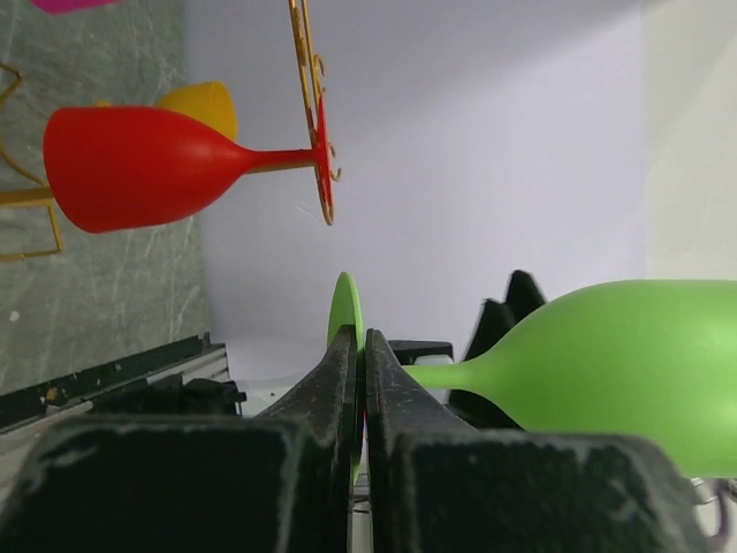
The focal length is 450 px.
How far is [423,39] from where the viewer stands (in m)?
0.858

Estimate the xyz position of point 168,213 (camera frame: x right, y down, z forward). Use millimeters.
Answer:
(-132, -44, 299)

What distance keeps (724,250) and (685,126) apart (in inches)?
10.03

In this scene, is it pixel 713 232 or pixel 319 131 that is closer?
pixel 319 131

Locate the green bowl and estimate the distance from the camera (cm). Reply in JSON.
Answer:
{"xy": [645, 369], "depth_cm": 14.9}

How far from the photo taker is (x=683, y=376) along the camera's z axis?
14.7 cm

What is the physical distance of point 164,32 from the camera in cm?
78.5

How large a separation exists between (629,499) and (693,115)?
1.071 meters

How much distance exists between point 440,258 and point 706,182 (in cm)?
53.6

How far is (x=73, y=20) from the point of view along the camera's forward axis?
560 millimetres

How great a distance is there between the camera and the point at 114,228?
30.3 centimetres

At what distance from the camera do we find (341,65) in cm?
87.4

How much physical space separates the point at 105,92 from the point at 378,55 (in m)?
0.492

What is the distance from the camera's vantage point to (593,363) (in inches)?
6.07

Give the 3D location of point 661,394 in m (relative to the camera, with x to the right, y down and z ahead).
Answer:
(0.097, 0.038, 0.147)

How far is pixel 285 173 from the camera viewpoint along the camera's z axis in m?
0.888

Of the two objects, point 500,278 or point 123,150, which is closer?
point 123,150

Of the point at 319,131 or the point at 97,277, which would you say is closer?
the point at 319,131
